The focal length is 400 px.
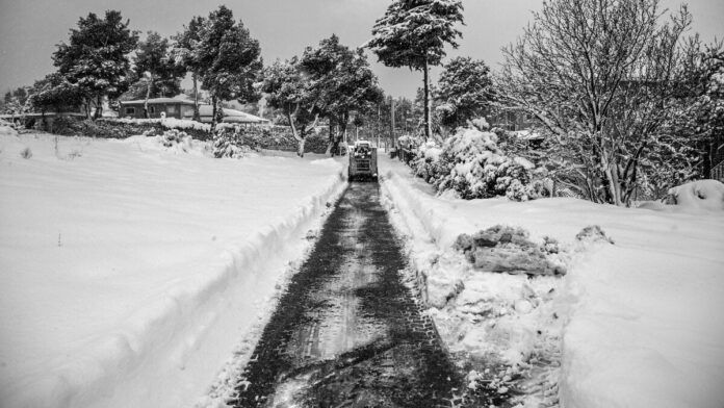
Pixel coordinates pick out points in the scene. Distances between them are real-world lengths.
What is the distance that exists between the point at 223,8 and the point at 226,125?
998 centimetres

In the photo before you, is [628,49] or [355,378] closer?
[355,378]

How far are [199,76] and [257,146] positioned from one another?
29.6 feet

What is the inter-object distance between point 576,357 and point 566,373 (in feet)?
0.45

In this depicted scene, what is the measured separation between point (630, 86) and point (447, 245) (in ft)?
21.2

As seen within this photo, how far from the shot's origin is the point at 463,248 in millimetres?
5746

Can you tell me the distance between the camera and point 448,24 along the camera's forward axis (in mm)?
23516

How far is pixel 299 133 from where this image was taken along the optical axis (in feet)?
137

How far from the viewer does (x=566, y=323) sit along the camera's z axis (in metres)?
3.59

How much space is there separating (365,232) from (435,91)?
120 feet

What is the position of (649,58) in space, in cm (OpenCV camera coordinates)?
(636, -321, 877)

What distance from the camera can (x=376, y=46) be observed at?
2512cm

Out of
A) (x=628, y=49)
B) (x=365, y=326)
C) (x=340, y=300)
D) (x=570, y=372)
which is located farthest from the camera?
(x=628, y=49)

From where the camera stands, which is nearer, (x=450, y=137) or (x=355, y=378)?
(x=355, y=378)

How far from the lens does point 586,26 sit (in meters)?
9.02

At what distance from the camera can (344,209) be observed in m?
12.7

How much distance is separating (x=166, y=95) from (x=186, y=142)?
4120cm

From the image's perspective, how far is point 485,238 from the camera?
5.45 meters

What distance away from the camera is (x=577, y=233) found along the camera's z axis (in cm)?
623

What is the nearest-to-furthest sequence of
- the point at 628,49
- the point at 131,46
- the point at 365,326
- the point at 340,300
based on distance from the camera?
the point at 365,326, the point at 340,300, the point at 628,49, the point at 131,46

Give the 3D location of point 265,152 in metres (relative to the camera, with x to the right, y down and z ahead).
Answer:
(-9.44, -5.05, 38.91)

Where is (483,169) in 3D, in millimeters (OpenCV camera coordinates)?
(3702, -1064, 12117)
